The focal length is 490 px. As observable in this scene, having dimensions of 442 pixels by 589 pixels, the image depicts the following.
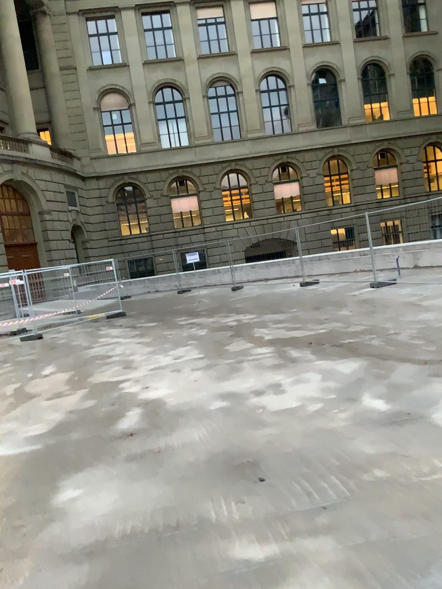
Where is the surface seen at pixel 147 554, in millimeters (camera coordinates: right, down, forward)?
(-365, 1339, 2453)

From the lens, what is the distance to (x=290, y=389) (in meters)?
4.88

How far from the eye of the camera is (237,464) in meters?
3.37

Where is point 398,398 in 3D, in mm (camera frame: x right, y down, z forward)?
(1515, 935, 4148)

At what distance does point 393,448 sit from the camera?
10.6 feet

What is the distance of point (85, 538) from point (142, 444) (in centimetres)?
133

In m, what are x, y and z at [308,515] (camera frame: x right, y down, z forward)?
(0.47, 1.21, 2.59)

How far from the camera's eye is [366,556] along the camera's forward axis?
218 centimetres

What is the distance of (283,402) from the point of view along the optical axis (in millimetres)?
4500

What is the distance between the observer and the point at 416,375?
15.4ft

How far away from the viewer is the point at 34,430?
15.4 feet

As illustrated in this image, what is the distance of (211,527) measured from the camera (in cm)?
262

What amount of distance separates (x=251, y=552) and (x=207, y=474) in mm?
980

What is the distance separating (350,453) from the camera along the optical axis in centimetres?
327
